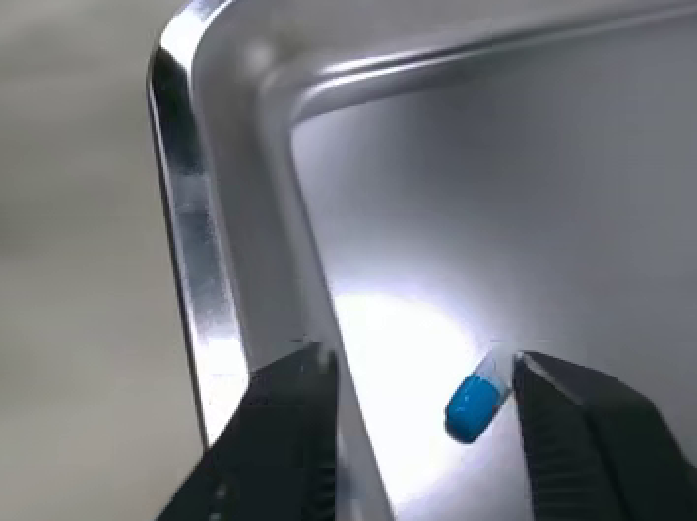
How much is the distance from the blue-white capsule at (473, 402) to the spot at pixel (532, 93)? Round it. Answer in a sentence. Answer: It comes to 9 centimetres.
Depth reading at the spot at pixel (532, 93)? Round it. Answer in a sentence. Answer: The spot at pixel (532, 93) sits about 21 centimetres away.
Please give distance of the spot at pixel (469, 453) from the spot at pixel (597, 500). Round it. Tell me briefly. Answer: Roughly 9 centimetres.
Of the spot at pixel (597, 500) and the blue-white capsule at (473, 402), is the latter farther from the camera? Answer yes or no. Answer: yes
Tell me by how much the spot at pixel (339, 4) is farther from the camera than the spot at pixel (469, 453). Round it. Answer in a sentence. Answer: The gap is 5 centimetres.
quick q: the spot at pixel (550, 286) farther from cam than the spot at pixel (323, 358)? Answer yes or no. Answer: yes
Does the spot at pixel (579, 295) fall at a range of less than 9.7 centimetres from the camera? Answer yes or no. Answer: no
